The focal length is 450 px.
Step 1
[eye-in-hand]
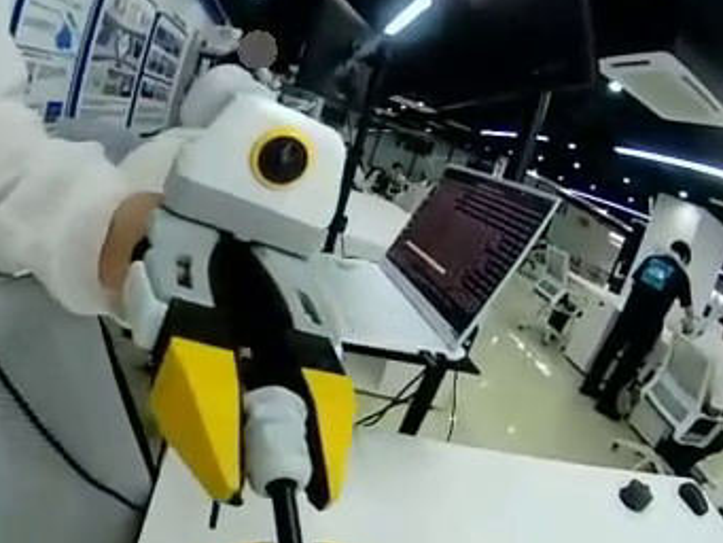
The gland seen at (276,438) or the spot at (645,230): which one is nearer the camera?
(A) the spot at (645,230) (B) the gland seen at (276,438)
B
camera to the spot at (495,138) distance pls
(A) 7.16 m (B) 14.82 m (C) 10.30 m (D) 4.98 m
D
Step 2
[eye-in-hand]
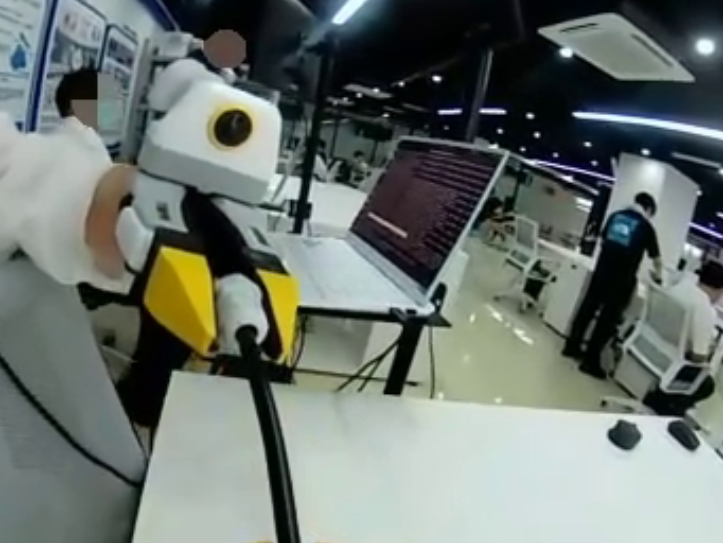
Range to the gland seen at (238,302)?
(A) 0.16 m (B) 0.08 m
A
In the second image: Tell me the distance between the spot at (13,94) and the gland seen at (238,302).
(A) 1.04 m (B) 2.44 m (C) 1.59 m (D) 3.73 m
B
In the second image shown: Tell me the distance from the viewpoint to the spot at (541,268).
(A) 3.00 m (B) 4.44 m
B
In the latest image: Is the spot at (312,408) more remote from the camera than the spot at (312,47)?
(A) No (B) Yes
A
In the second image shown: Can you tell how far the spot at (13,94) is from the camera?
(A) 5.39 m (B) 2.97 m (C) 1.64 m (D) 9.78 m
C
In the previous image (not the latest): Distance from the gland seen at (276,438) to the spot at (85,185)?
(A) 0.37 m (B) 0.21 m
B
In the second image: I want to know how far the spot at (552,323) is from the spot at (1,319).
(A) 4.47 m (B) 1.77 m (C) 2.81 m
A
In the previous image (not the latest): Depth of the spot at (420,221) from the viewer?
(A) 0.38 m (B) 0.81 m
B
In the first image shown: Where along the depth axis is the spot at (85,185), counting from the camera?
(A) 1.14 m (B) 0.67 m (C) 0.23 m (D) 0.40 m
C
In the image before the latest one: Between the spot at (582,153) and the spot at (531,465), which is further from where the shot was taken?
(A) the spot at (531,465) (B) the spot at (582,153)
B
